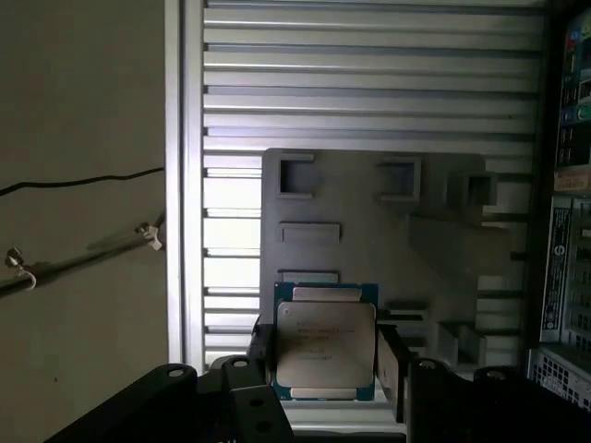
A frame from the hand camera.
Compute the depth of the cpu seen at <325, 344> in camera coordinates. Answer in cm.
about 15.6 centimetres
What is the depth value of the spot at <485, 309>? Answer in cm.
about 37.1 centimetres
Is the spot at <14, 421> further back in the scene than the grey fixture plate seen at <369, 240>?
yes
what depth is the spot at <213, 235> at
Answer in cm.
about 36.3 centimetres
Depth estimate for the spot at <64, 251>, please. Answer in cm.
about 118.1 centimetres
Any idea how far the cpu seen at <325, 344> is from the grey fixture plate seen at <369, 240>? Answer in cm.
about 21.3 centimetres
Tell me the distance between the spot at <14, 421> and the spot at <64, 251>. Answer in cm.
about 62.8 centimetres
